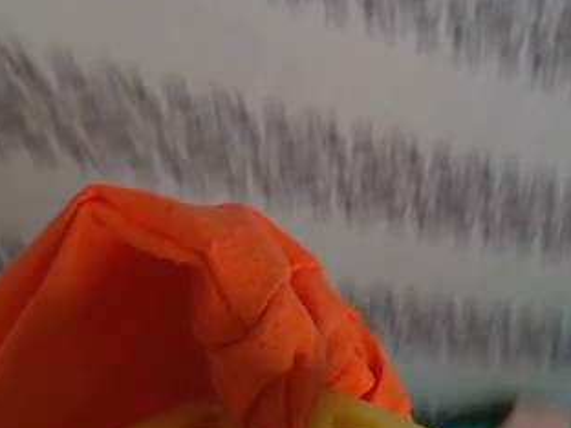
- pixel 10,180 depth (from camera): 401 millimetres
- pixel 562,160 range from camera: 489 millimetres
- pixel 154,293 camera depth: 97 millimetres
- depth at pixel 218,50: 372 millimetres
